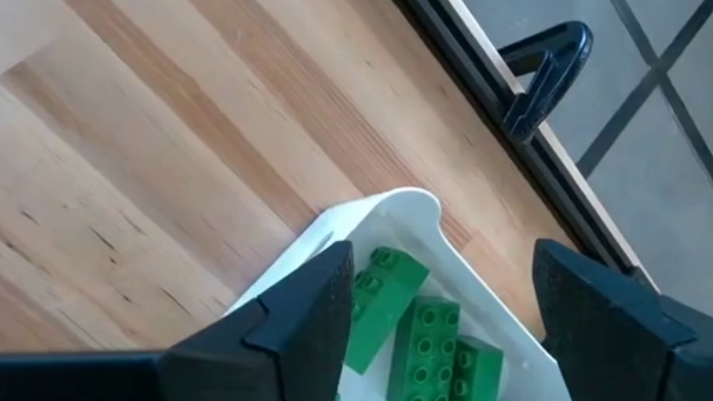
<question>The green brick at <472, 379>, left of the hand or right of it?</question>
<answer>Right.</answer>
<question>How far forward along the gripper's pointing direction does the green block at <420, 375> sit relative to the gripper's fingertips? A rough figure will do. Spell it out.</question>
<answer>One hundred four millimetres.</answer>
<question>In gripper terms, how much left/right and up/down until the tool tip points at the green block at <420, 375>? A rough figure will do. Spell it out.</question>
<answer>Left: two millimetres and down: one hundred thirty-eight millimetres.</answer>
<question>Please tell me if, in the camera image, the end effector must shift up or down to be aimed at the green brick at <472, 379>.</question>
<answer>Down.</answer>
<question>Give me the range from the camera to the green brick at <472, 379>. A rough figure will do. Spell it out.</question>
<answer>Two hundred fifty-nine millimetres.</answer>
